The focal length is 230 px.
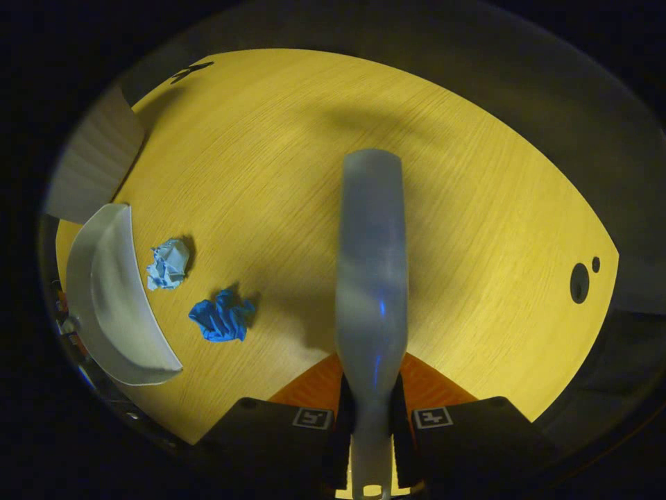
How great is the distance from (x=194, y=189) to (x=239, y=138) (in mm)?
72

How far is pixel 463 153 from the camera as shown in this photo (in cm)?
16.7

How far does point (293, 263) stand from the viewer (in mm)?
167

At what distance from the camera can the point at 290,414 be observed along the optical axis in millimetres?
59

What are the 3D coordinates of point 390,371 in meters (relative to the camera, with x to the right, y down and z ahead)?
(0.025, 0.064, 0.087)

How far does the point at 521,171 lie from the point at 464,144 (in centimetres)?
7.6

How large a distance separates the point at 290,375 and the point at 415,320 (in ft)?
0.380

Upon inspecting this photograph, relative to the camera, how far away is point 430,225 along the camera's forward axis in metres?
0.163

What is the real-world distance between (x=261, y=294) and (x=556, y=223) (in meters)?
0.308

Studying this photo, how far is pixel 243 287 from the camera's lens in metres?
0.168

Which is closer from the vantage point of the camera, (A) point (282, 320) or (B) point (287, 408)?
(B) point (287, 408)

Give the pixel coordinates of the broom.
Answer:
(371, 278)

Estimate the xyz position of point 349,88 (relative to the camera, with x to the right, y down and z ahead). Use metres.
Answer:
(0.008, -0.207, 0.188)

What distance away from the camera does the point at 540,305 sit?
0.141 meters

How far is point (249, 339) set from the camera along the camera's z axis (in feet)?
0.532

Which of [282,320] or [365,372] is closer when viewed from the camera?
[365,372]

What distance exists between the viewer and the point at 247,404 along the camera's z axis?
0.204 feet

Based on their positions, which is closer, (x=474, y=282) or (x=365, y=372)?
(x=365, y=372)
